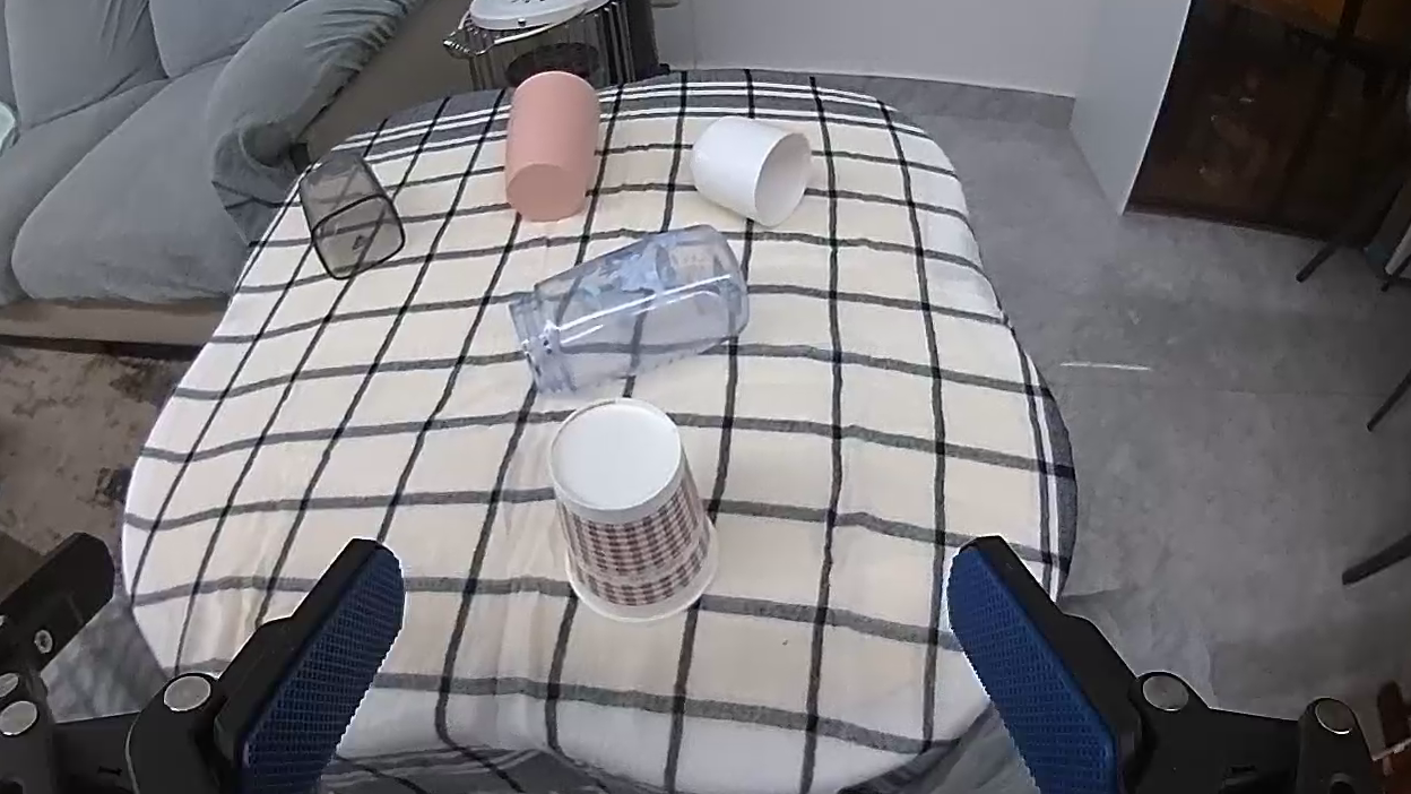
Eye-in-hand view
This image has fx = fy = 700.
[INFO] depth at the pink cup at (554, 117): 500 mm
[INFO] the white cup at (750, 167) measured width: 86 mm
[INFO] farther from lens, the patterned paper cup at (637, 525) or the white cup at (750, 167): the white cup
